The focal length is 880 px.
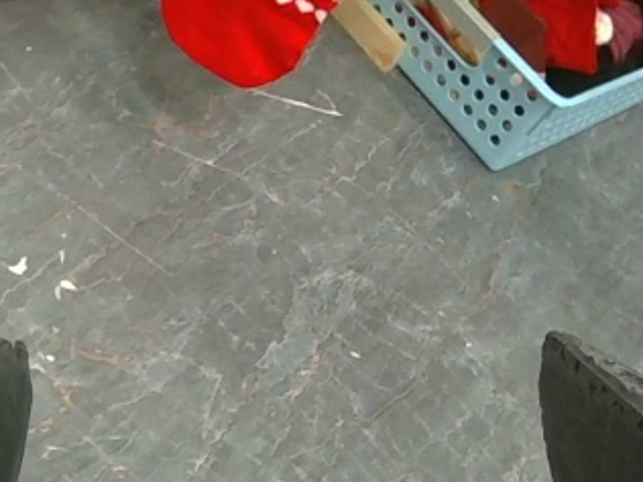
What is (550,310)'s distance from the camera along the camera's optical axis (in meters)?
0.576

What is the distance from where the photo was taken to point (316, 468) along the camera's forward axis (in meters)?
0.436

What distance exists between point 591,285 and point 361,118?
19.5 cm

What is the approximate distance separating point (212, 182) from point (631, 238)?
1.075 feet

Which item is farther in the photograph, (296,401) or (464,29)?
(464,29)

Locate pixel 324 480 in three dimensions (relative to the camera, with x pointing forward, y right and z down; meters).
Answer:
(0.434, 0.001, 0.119)

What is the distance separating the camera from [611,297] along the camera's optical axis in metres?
0.610

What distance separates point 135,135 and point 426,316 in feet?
0.663

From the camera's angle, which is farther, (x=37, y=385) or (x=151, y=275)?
(x=151, y=275)

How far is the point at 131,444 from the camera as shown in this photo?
0.402 meters

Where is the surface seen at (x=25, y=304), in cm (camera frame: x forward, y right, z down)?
(42.1, -14.3, 3.1)

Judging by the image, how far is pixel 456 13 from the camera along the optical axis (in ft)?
1.945

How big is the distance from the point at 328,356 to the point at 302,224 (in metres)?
0.088

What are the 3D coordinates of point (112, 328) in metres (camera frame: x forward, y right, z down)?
(0.433, -0.104, 0.043)

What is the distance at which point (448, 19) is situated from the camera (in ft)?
1.963

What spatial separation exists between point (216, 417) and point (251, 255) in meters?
0.104

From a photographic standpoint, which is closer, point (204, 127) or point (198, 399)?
point (198, 399)

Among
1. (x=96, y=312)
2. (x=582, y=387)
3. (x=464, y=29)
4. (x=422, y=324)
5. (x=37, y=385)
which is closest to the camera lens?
(x=582, y=387)

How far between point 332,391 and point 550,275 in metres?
0.204

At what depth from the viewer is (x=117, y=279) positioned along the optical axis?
45.1 centimetres

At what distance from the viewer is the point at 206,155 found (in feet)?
1.729

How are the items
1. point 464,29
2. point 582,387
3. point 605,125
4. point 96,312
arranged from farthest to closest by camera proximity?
point 605,125
point 464,29
point 96,312
point 582,387

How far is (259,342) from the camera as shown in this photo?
46.5cm
